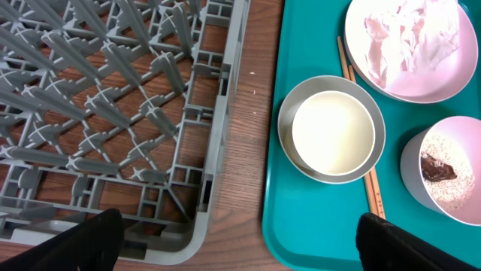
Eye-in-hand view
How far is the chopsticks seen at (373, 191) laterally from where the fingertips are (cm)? Right: 16.2 centimeters
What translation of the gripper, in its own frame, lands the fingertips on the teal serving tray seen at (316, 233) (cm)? Right: 8.9 centimeters, down: 15.7 centimeters, forward: 13.7 centimeters
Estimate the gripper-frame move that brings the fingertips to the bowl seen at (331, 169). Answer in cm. Right: 8.0 centimeters, down: 4.9 centimeters, forward: 10.9 centimeters
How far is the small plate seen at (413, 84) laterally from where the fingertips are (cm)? Right: 23.2 centimeters
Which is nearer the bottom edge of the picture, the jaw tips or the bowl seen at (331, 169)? The jaw tips
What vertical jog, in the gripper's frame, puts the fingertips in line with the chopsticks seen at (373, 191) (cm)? Down: 11.9 centimeters
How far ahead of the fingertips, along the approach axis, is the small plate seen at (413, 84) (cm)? 25.3 centimeters
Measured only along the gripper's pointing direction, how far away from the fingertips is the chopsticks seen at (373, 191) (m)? 0.166 meters
